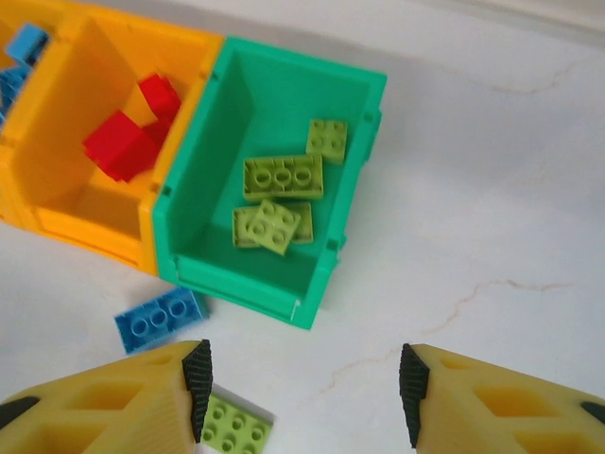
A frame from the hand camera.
gripper advance to level with the blue brick seen at x=146, y=325 (mm): 146
range to the lime green brick seen at x=293, y=177 (mm): 298
the blue brick seen at x=146, y=325 horizontal side vs hand: left
the lime green brick seen at x=293, y=177 left/right from fingers (mm; use signs: + is right): -9
